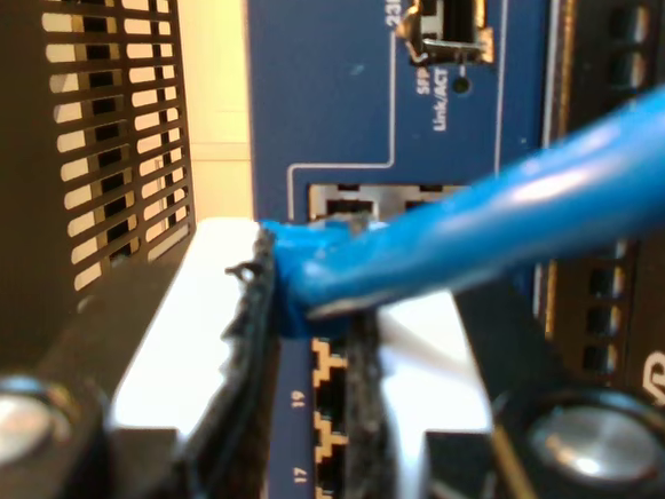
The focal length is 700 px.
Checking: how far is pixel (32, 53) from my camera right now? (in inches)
Approximately 13.5 in

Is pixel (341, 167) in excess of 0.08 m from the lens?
Yes

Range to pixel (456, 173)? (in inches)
Approximately 4.6 in

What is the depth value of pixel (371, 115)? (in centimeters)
Approximately 11.8 cm

